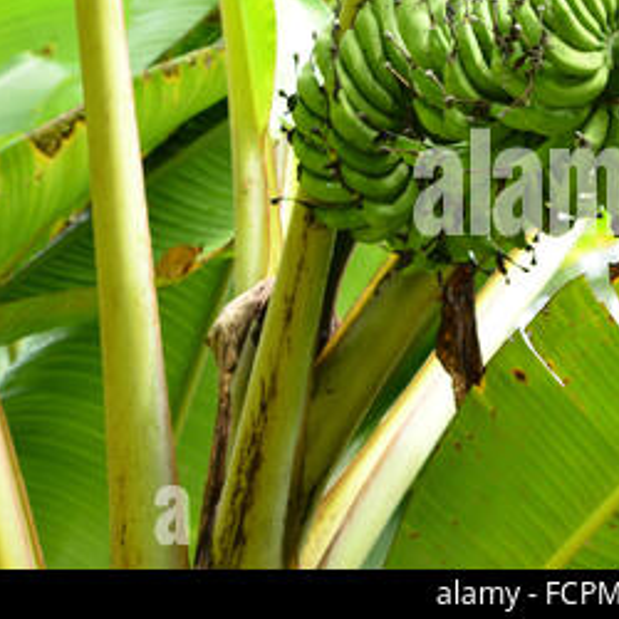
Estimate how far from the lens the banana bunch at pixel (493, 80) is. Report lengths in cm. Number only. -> 218
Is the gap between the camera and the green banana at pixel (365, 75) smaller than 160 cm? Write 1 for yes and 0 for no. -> 0
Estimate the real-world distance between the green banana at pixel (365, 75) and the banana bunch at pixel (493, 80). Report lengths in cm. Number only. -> 21
